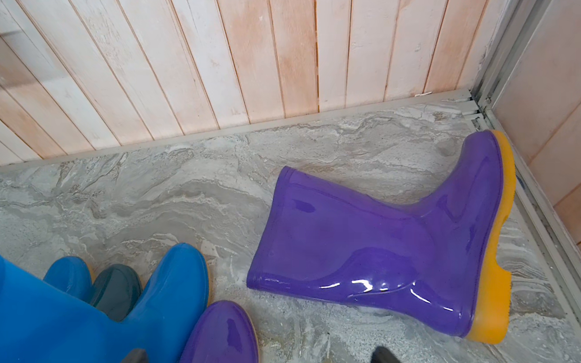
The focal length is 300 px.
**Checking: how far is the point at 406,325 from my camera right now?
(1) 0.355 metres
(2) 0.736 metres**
(1)

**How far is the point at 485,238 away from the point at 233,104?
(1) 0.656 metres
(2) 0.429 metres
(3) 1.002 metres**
(2)

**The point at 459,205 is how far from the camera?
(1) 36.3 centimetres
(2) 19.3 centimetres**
(1)

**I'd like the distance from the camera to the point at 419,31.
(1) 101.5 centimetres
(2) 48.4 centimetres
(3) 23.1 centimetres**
(2)

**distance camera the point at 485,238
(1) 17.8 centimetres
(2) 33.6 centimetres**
(2)

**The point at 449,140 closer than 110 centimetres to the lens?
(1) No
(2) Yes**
(2)

